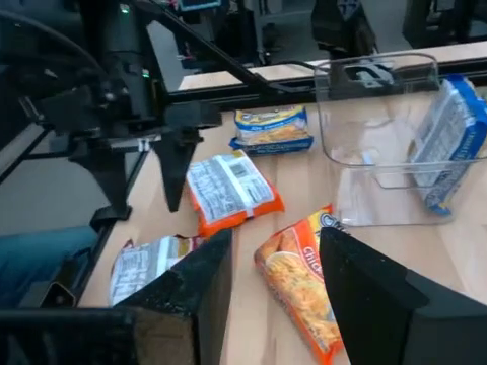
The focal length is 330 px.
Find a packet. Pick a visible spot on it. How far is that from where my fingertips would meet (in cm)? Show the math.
Where the fingertips would meet: pixel (276, 240), depth: about 10.9 cm
Packet: pixel (234, 196), depth: about 42.7 cm
Ahead = object depth - fingertip depth = 42.7 - 10.9 = 31.8 cm
Right of the fingertips: about -2.3 cm
Down from the fingertips: about -0.3 cm
Distance = sqrt(ahead^2 + right^2 + down^2) = sqrt(31.8^2 + (-2.3)^2 + (-0.3)^2) = 31.9 cm
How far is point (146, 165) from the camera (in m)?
0.558
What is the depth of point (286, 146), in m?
0.509
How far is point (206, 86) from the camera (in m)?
0.723
